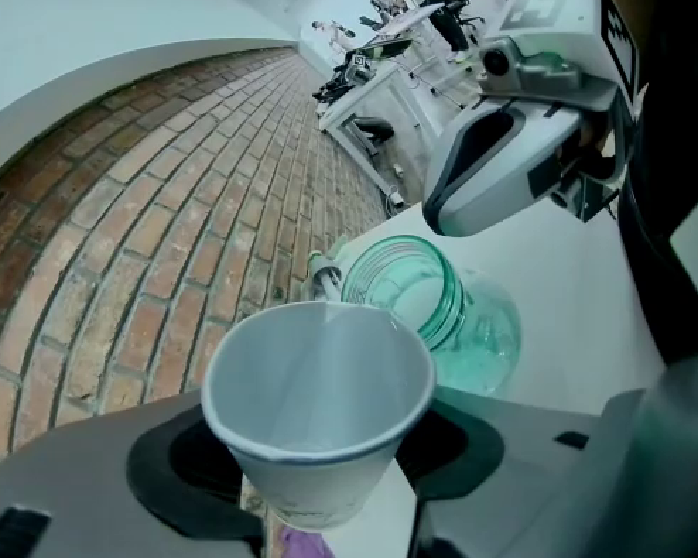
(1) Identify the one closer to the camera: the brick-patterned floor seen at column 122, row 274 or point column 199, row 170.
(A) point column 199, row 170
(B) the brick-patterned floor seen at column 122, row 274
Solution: (B) the brick-patterned floor seen at column 122, row 274
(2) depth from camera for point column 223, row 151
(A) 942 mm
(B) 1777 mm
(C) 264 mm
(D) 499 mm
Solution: (D) 499 mm
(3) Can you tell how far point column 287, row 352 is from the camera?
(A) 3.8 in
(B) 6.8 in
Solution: (A) 3.8 in
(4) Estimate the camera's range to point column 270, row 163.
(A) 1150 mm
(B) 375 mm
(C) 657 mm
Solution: (C) 657 mm
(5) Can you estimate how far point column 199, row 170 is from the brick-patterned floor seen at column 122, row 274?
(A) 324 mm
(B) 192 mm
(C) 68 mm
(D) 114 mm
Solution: (A) 324 mm
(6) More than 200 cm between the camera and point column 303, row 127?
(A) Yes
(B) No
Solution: (B) No
